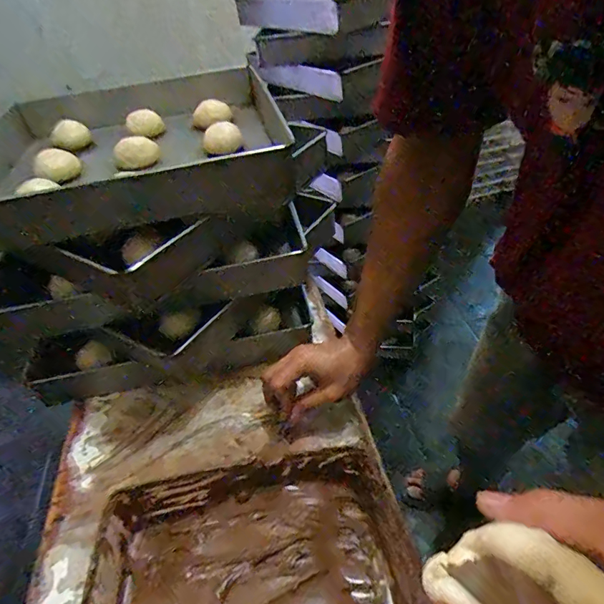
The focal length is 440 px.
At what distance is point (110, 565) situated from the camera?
1.365ft

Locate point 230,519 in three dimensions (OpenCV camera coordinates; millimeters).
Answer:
(-75, 229, 464)

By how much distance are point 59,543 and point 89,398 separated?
0.646 feet

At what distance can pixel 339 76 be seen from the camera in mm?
963

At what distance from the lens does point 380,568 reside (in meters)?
0.435

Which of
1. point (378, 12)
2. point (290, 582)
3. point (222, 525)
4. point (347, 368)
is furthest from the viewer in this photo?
point (378, 12)

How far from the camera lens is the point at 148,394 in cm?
64.3

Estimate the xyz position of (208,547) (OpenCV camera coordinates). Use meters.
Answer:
(-0.094, 0.248, 0.444)

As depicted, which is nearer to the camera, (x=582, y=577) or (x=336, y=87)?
(x=582, y=577)

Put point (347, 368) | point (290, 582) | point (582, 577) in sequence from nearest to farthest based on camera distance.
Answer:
point (582, 577) → point (290, 582) → point (347, 368)

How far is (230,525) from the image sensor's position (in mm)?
458

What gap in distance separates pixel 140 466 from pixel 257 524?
183mm

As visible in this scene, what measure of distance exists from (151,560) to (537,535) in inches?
15.89

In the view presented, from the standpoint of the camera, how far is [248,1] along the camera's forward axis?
95.4 centimetres

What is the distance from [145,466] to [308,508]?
0.722 feet

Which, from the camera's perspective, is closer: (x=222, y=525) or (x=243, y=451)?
(x=222, y=525)

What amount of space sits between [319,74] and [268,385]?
0.738 meters

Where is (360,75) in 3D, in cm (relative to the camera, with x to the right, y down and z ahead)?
(12.9, -50.0, 97.0)

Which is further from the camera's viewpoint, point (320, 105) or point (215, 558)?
point (320, 105)

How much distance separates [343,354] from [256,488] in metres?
0.179

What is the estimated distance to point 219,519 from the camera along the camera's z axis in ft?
1.526

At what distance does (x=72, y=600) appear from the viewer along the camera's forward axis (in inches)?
17.40

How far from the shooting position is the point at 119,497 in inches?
17.77
